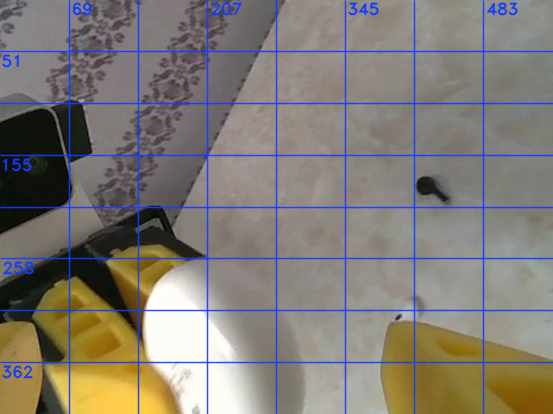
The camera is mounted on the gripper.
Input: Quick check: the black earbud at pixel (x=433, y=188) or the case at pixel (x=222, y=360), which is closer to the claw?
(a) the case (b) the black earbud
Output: a
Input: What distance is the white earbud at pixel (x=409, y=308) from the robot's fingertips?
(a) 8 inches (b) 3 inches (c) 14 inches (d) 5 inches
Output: c
